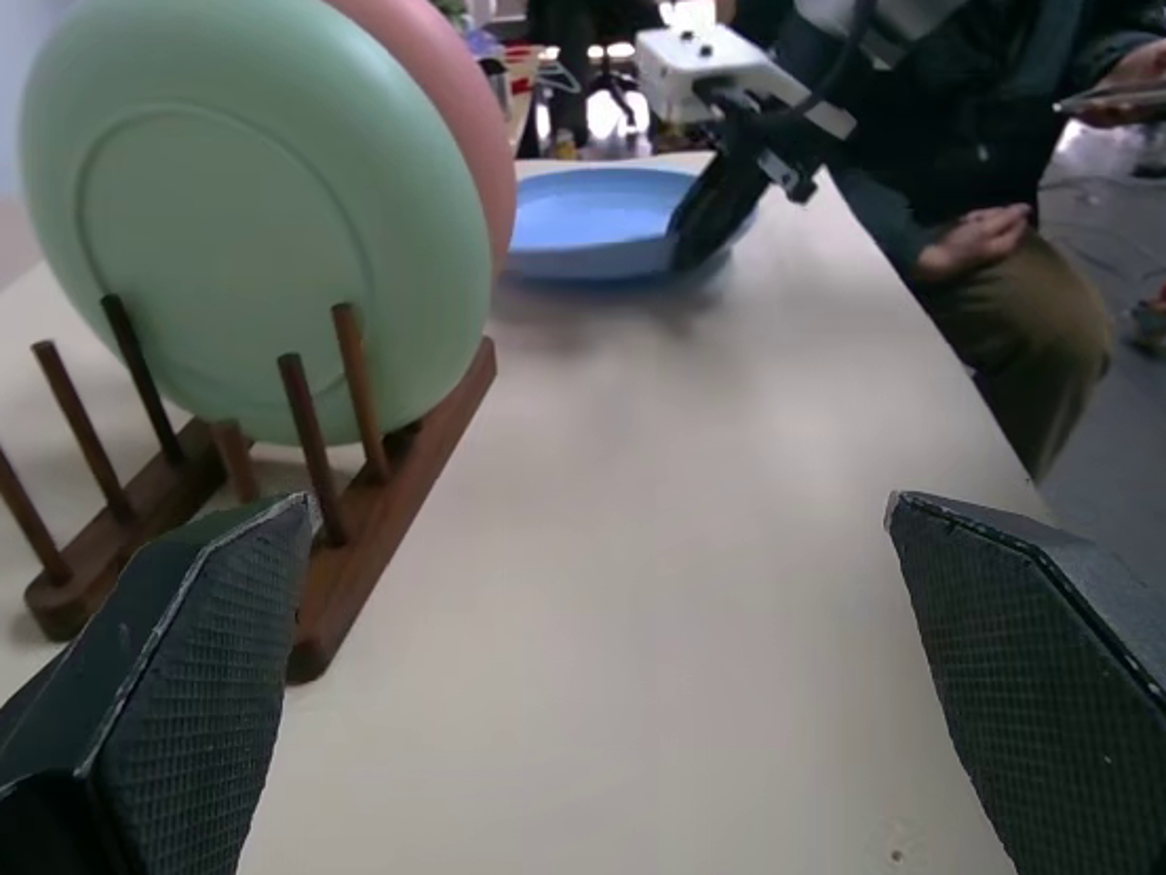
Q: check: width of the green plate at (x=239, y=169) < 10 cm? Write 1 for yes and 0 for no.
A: 0
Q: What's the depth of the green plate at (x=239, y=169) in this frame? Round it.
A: Around 0.27 m.
